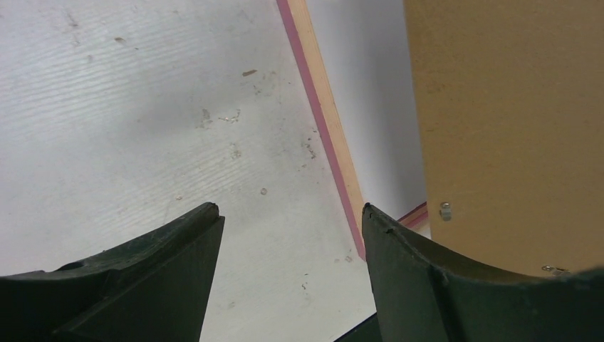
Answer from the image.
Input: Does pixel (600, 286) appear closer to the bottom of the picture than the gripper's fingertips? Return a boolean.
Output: true
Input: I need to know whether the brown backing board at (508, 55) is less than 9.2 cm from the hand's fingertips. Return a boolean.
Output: false
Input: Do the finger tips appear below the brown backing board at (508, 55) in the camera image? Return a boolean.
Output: true
